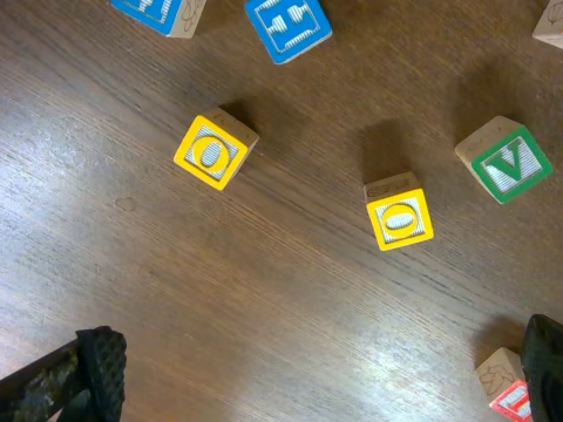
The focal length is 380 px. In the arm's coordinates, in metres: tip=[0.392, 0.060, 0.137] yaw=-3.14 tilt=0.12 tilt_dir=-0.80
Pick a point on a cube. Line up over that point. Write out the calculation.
Cube: pixel (218, 142)
Going straight down, the gripper lands at: (329, 180)
Error right in the picture ≈ -0.056 m
Error up in the picture ≈ 0.028 m
Picture right, in the arm's axes = (cos(yaw), sin(yaw)) = (cos(-3.14), sin(-3.14)) = (-1.000, -0.002)
Picture up, in the arm's axes = (-sin(yaw), cos(yaw)) = (0.002, -1.000)
Move = error right × picture right + error up × picture up = -0.056 × (-1.000, -0.002) + 0.028 × (0.002, -1.000) = (0.056, -0.028) m
Goal = tip + move = (0.392, 0.060) + (0.056, -0.028) = (0.448, 0.032) m
Length of the move = √(0.056² + (-0.028)²) = 0.063 m
Lined up before the move (within 0.02 m)? 0.063 ≥ 0.02, so no
